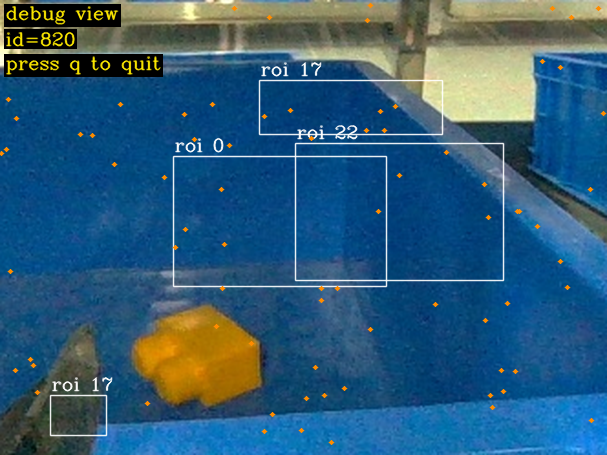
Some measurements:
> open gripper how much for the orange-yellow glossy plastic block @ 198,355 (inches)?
Approx. 2.7 in.
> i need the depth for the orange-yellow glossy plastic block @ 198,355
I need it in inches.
Approx. 16.5 in.
